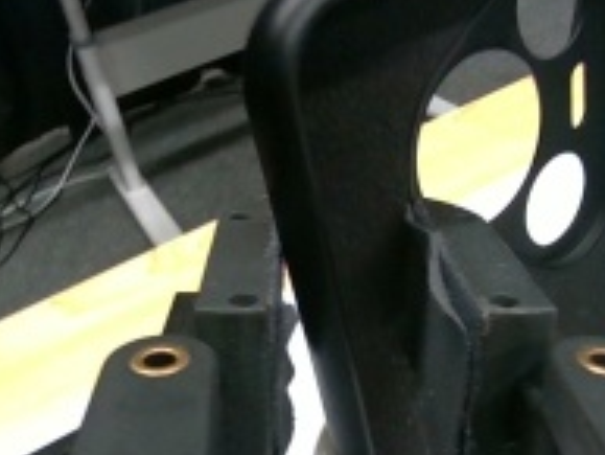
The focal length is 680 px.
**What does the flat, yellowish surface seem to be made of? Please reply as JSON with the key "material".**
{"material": "wood"}

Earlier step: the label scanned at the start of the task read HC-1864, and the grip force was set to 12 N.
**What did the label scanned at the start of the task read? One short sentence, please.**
The scanned label read HC-1864.

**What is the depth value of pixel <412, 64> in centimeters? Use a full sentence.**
In this image, the depth of pixel <412, 64> is roughly 9.2cm.

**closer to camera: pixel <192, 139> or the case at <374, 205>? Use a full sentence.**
Comparing pixel <192, 139> with the case at <374, 205>, the nearer to the camera is the case at <374, 205>.

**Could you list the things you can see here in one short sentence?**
I can see a black phone case, two black gripper jaws, a light wooden tabletop, a grey metal leg, some cables and a dark grey floor.

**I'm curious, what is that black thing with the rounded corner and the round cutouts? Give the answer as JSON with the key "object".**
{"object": "phone case"}

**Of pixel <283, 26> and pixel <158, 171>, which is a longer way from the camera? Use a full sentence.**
Between pixel <283, 26> and pixel <158, 171>, the greater distance from the camera belongs to pixel <158, 171>.

